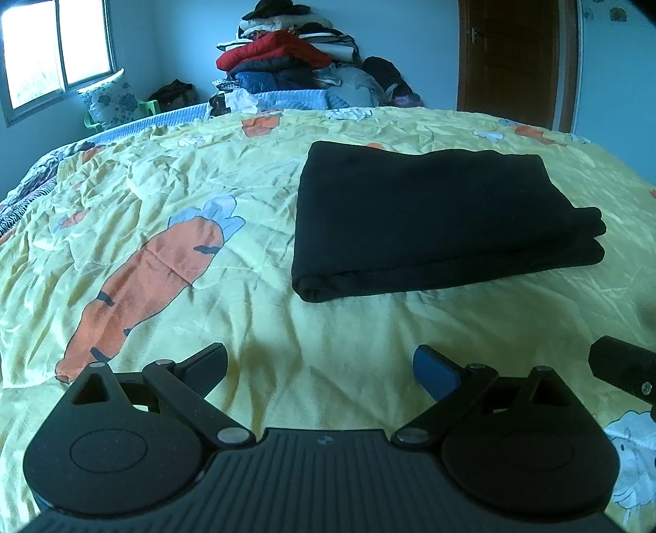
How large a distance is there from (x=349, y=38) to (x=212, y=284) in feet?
7.420

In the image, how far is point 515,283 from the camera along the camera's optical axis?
0.599 feet

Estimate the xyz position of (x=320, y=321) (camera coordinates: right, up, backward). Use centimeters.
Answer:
(-0.3, -2.7, -17.4)

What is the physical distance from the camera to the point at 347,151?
303mm

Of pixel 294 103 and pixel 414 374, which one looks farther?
pixel 294 103

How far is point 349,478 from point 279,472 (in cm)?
1.3

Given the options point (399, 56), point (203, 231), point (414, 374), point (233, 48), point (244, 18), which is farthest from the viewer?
point (399, 56)

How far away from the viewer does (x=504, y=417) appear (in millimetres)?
61

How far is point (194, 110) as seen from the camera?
0.855 metres

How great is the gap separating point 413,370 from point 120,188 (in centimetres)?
47.2

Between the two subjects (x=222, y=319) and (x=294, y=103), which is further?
(x=294, y=103)

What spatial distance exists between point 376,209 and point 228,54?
6.585 ft

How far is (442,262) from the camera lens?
0.577 ft

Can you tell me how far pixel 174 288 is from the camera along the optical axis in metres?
0.206

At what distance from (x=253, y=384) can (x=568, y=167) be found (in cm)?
51.1

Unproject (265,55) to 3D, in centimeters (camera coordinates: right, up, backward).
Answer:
(-34.3, 125.7, -139.6)

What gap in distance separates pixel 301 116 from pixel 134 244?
1.513 feet

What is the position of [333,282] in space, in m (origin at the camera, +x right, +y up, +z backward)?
(0.005, -0.004, -0.177)

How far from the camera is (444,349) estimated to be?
15.3 cm

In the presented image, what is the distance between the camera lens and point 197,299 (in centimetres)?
19.6

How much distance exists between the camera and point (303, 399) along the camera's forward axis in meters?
0.138

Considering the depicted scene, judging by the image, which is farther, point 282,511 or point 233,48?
point 233,48

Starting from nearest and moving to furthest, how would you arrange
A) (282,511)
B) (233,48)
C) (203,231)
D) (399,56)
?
(282,511) < (203,231) < (233,48) < (399,56)
